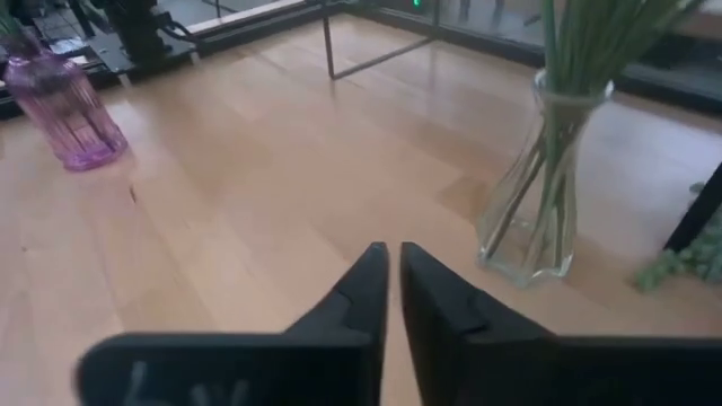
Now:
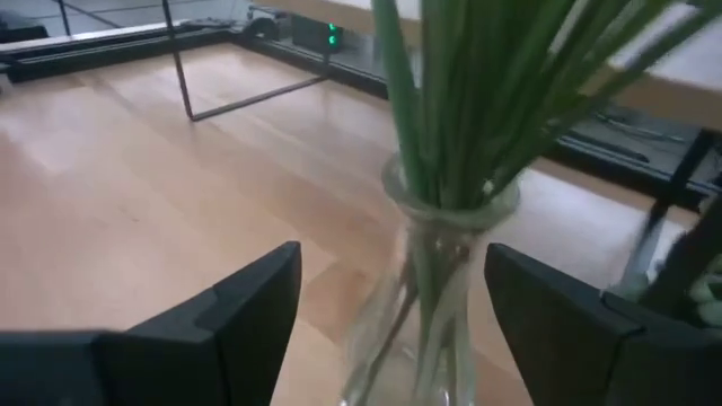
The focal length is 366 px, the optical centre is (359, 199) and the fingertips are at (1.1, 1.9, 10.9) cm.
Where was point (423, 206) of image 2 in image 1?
[555, 95]
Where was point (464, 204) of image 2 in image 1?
[581, 92]
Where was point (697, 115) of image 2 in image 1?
out of view
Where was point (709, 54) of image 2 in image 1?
out of view
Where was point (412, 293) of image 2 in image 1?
[542, 157]
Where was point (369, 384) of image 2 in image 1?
[500, 236]
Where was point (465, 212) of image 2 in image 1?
[581, 97]
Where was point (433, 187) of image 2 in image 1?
[563, 82]
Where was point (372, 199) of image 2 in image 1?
[485, 132]
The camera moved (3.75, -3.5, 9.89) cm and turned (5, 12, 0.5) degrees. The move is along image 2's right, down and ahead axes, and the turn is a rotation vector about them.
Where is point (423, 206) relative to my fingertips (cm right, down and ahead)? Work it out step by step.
In image 1: (555, 95)
Lens distortion: small
Without the rotation = (555, 95) rotated by (-5, -12, -0.5) degrees = (462, 135)
Disparity in y = 135 - 206 = -71 px
Pixels from centre = 135 - 199 = -64 px
Depth = (focal length · move down - pixels from centre · move ahead) / disparity = (366 · (-3.5) - (-64) · 9.89) / (-71) = (-1281 - (-632.96)) / (-71) = -648.04 / (-71) = 9.1 cm
Right of the camera = (x - centre x) · depth / focal length = (423 - 359) · 9.1 / 366 = 1.6 cm
Down from the camera = (y - centre y) · depth / focal length = (206 - 199) · 9.1 / 366 = 0.2 cm
From the fingertips = (right, down, depth) - fingertips = (1.6, 0.2, 9.1) - (1.1, 1.9, 10.9) = (0.5, -1.7, -1.8) cm
Between the fingers? no
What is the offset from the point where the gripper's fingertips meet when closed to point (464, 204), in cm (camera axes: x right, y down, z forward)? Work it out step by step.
In image 1: (581, 92)
Lens distortion: small
Without the rotation = (581, 92) rotated by (-5, -12, -0.5) degrees = (483, 133)
Disparity in y = 133 - 204 = -71 px
Pixels from centre = 133 - 199 = -66 px
Depth = (focal length · move down - pixels from centre · move ahead) / disparity = (366 · (-3.5) - (-66) · 9.89) / (-71) = (-1281 - (-652.74)) / (-71) = -628.26 / (-71) = 8.8 cm
Right of the camera = (x - centre x) · depth / focal length = (464 - 359) · 8.8 / 366 = 2.5 cm
Down from the camera = (y - centre y) · depth / focal length = (204 - 199) · 8.8 / 366 = 0.1 cm
From the fingertips = (right, down, depth) - fingertips = (2.5, 0.1, 8.8) - (1.1, 1.9, 10.9) = (1.4, -1.8, -2.1) cm
Between the fingers? no
